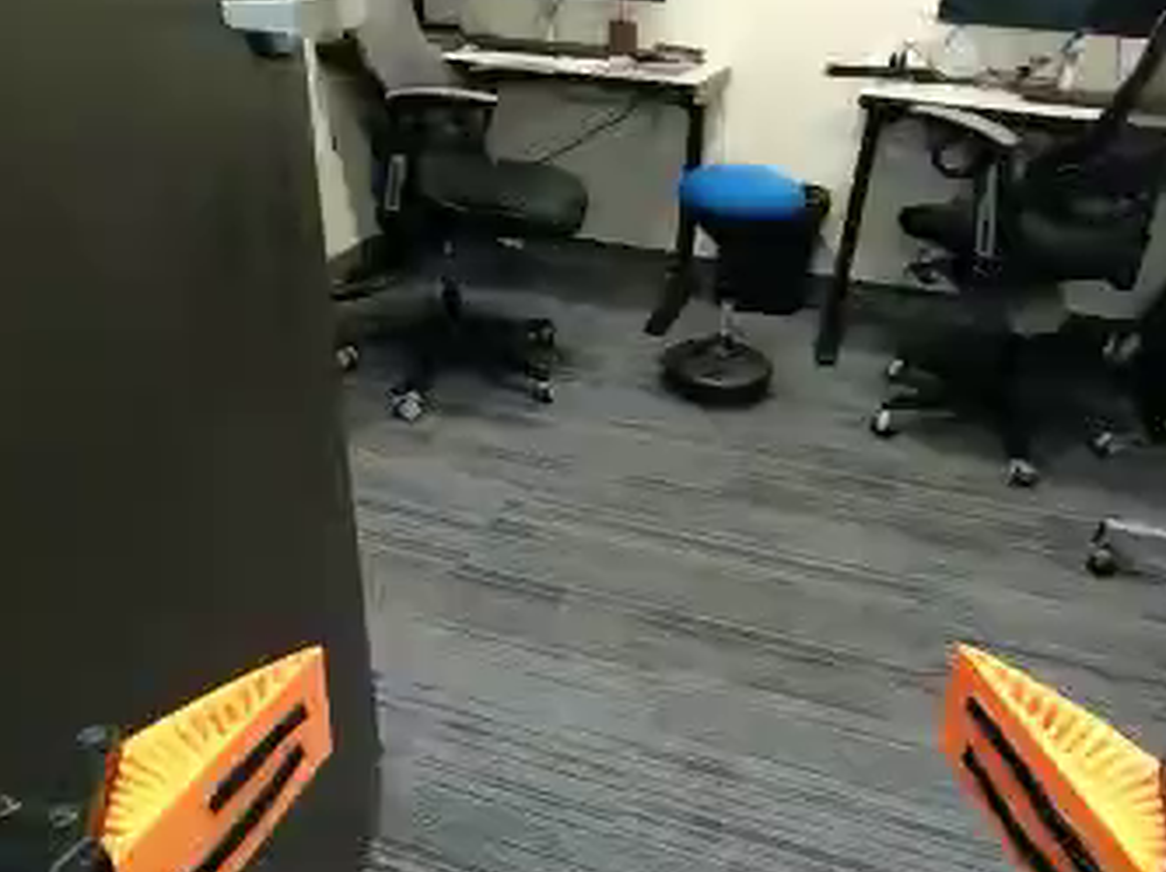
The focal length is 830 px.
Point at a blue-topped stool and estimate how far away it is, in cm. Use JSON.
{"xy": [758, 215], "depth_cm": 202.5}
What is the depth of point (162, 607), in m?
0.518
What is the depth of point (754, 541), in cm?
179.0
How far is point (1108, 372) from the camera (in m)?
2.709
